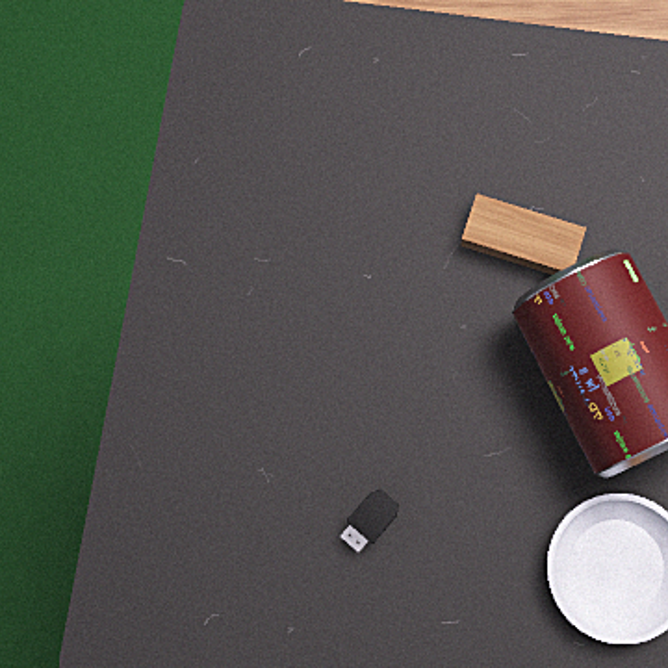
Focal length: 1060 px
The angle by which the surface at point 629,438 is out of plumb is 60°.
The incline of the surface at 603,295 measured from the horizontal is 7°.
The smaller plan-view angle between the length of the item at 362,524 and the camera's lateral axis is 48°.
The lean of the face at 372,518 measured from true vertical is 90°.
